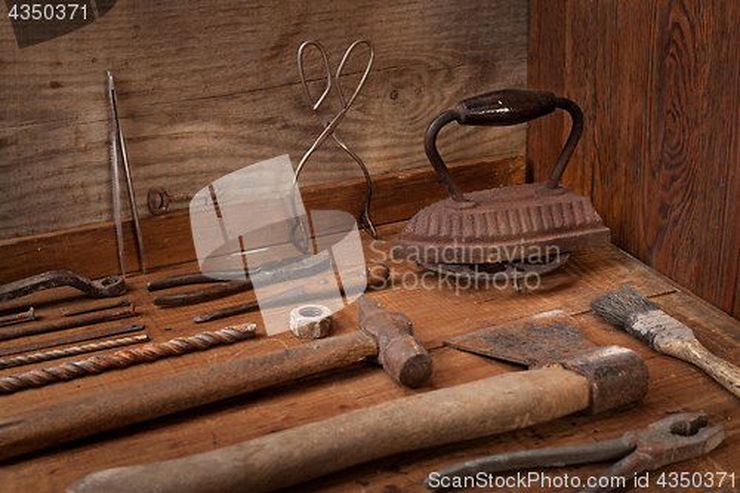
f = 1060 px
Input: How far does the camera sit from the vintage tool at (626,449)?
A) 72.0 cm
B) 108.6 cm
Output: A) 72.0 cm
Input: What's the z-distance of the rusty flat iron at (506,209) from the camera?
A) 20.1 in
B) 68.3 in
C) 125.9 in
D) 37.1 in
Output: D) 37.1 in
